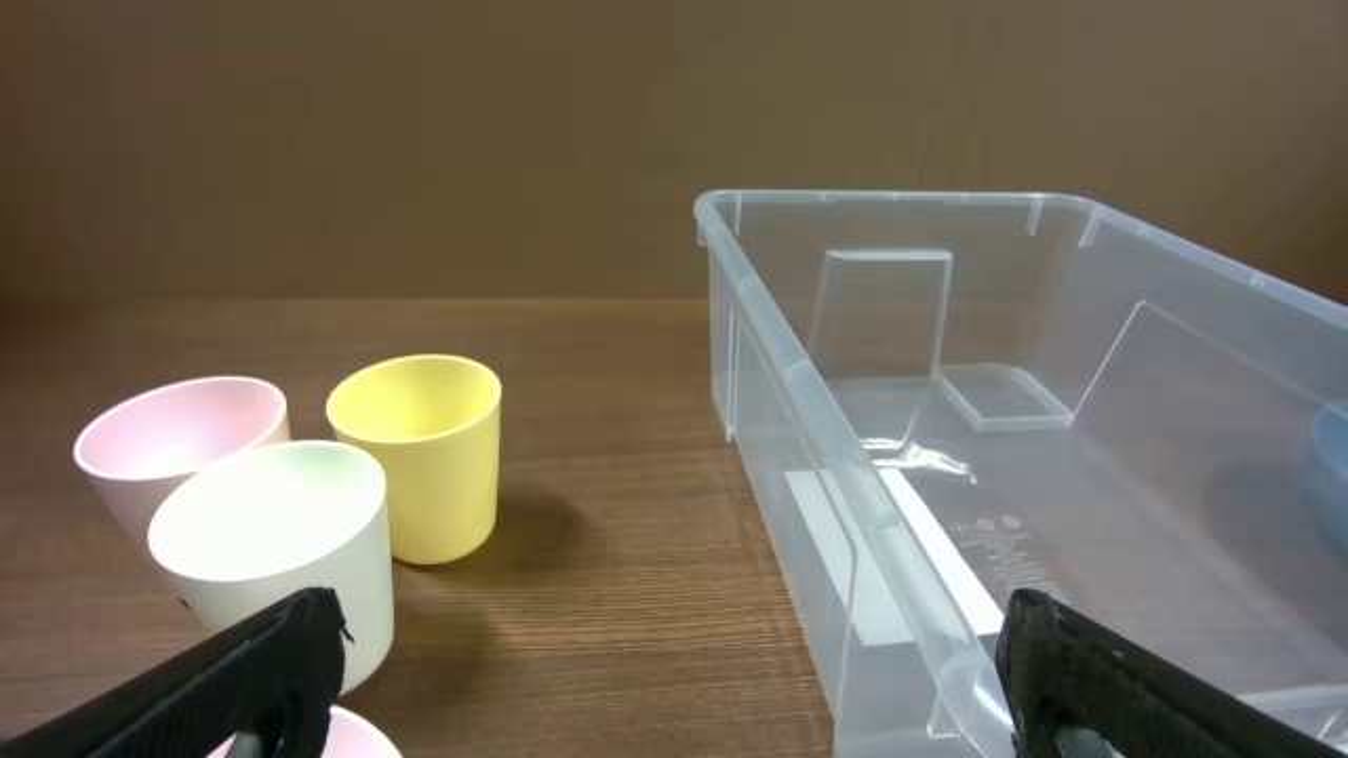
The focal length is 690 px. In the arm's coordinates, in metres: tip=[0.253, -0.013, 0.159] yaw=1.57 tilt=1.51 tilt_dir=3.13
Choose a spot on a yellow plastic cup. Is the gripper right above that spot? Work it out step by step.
Yellow plastic cup: pixel (413, 409)
Going straight down, the gripper lands: below the image
Offset right in the image ≈ -0.128 m
Offset up in the image ≈ 0.230 m
Image right, in the arm's axes = (cos(yaw), sin(yaw)) = (cos(1.57), sin(1.57)) = (0.001, 1.000)
Image up, in the arm's axes = (-sin(yaw), cos(yaw)) = (-1.000, 0.001)
Move = offset right * image right + offset up * image up = -0.128 * (0.001, 1.000) + 0.230 * (-1.000, 0.001) = (-0.230, -0.128) m
Target = tip + move = (0.253, -0.013) + (-0.230, -0.128) = (0.023, -0.141) m
Distance to move = sqrt((-0.230)^2 + (-0.128)^2) = 0.263 m
Lined up (within 0.02 m)? 0.263 >= 0.02, so no
